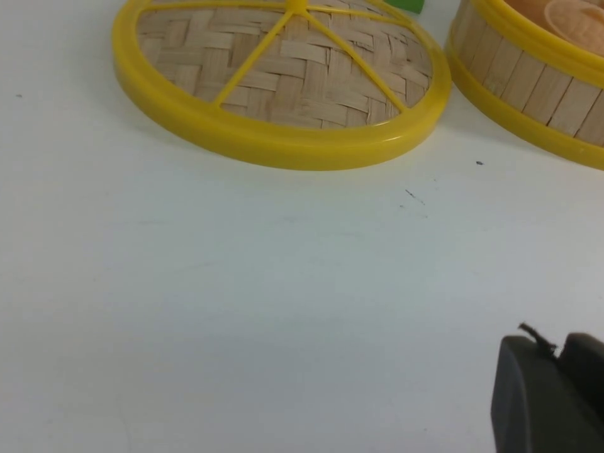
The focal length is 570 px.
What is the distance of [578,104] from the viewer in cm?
34.9

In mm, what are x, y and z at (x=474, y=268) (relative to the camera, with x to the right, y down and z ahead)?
(89, 21, 288)

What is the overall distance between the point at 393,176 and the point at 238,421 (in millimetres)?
175

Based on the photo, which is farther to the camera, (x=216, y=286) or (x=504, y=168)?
(x=504, y=168)

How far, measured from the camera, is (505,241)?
0.306m

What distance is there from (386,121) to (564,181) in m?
0.123

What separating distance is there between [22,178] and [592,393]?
271 mm

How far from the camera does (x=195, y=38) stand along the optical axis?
353mm

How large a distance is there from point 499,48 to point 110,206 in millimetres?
263

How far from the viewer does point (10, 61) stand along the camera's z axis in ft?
1.159

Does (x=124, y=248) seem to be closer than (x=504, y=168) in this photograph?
Yes

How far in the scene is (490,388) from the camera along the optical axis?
0.239 metres

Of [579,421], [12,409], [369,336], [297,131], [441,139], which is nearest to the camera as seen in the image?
[579,421]

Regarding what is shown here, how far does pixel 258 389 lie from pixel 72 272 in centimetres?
9.7

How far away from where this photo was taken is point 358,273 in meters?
0.274

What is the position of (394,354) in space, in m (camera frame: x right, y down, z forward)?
(0.040, 0.056, 0.244)

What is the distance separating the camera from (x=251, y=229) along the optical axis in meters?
0.284

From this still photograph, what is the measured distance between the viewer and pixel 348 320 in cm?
25.3

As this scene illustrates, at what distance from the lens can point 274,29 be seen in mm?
355

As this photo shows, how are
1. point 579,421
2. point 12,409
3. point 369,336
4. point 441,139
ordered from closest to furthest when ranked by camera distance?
point 579,421 < point 12,409 < point 369,336 < point 441,139

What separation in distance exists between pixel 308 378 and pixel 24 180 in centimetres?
17.0

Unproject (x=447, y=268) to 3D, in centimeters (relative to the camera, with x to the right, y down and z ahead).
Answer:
(7.4, 2.1, 28.5)

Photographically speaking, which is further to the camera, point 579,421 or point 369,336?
point 369,336
